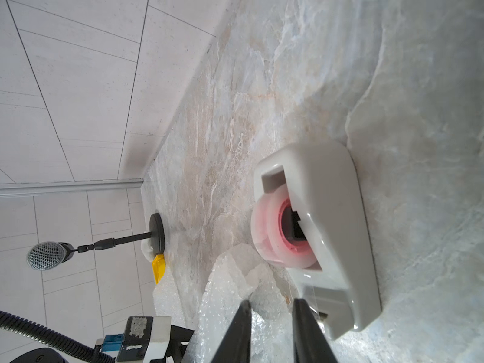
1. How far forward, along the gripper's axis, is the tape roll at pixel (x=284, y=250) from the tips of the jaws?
3.1 centimetres
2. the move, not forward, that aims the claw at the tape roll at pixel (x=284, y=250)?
0.6 centimetres right; 0.4 centimetres up
